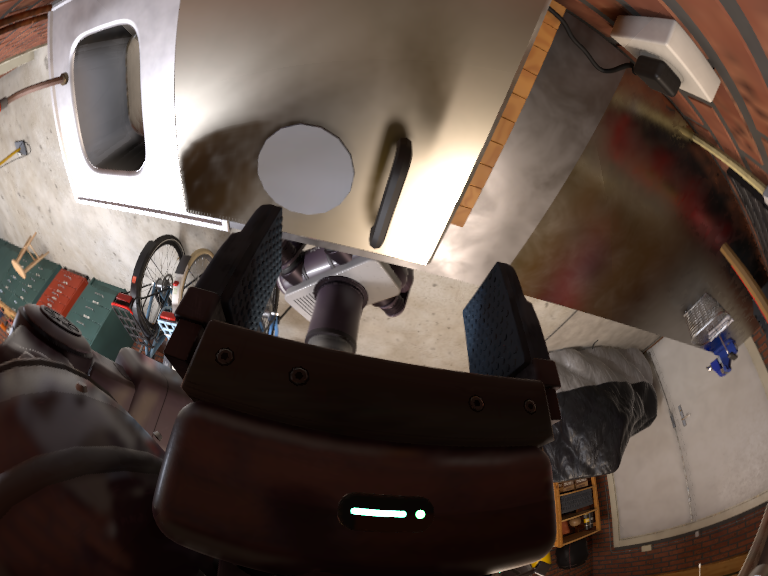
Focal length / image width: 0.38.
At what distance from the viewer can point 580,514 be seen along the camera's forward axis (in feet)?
6.18

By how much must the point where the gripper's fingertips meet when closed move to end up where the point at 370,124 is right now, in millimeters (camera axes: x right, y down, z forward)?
(-8, -89, 27)

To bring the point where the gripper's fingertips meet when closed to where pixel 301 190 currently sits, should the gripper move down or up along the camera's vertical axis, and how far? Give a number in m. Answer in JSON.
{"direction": "up", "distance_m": 0.058}

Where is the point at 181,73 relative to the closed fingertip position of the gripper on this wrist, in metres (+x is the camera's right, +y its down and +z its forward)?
(-0.136, -0.133, -0.008)

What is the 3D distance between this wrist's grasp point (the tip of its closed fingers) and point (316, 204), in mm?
97

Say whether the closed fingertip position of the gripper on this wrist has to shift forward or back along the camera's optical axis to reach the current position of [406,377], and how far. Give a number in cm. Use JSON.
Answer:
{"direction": "back", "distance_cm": 6.4}

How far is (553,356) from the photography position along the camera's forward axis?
7.444ft

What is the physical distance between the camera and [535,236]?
1.417 feet

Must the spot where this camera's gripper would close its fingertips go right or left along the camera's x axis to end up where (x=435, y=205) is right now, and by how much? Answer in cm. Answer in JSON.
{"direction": "right", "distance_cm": 3.6}

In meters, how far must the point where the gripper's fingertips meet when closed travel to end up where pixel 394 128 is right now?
0.09

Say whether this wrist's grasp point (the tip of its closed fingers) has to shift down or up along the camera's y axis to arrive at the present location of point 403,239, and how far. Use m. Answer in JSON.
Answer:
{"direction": "up", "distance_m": 0.027}

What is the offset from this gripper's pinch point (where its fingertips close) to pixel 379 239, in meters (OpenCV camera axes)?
(-0.003, -0.021, 0.059)

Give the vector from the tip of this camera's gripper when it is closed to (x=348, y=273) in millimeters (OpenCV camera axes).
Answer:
(-116, -37, 813)

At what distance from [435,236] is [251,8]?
205 millimetres

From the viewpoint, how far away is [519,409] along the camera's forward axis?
0.07 meters

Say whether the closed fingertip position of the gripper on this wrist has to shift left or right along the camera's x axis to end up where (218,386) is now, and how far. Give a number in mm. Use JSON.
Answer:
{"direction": "left", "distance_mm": 35}

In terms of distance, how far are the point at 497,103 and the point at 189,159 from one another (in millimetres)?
219

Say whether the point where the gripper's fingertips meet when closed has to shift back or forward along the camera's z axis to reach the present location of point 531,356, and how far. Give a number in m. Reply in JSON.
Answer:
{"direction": "back", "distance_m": 0.041}

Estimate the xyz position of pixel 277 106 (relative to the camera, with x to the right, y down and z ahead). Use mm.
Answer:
(-66, -113, 149)

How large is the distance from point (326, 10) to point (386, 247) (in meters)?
0.17
